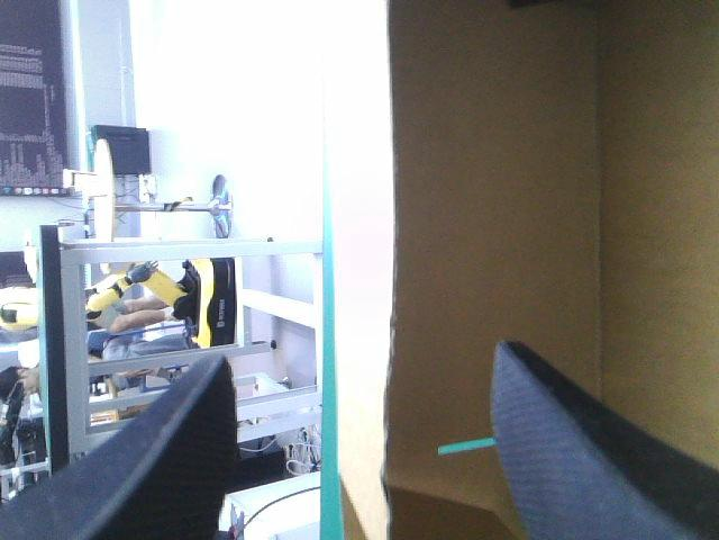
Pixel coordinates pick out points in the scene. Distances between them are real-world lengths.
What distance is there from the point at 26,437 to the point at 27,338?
47.31 inches

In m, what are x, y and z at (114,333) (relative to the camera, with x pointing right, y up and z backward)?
(-1.519, -0.576, -3.525)

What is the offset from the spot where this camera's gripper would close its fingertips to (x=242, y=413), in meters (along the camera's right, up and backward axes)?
(-0.408, -0.585, -1.887)

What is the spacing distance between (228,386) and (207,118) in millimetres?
4000

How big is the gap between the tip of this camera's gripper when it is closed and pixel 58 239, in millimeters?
1646

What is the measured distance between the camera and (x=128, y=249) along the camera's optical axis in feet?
5.846

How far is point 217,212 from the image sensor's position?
3.705 metres

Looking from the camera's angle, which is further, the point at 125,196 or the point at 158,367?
the point at 125,196

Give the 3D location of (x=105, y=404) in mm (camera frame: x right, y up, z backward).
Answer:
(-1211, -786, -2716)

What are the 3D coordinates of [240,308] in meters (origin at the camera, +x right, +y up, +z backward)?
(-0.658, -0.384, -3.199)

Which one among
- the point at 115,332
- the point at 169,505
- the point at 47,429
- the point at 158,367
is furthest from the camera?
the point at 115,332

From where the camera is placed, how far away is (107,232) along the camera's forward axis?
3059 mm

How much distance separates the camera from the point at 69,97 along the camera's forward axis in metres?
4.830

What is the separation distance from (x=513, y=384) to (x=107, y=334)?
378.9 centimetres

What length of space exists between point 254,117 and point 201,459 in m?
3.219

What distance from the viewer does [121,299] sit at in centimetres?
354.8

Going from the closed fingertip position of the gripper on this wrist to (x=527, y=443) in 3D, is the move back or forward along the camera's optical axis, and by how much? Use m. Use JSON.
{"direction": "back", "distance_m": 0.021}

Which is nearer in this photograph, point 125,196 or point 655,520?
point 655,520

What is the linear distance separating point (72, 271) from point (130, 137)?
12.155ft

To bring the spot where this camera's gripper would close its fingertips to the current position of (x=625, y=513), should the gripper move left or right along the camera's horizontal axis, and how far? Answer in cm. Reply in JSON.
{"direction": "right", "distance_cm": 3.0}

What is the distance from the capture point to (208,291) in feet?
11.289

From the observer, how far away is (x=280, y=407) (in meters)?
2.089

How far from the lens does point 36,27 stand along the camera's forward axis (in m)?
4.619

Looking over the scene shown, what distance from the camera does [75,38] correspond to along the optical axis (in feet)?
15.718

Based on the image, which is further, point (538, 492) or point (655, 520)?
point (538, 492)

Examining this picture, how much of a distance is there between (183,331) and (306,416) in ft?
5.633

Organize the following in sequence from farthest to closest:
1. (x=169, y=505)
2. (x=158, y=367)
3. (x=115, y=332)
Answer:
(x=115, y=332) > (x=158, y=367) > (x=169, y=505)
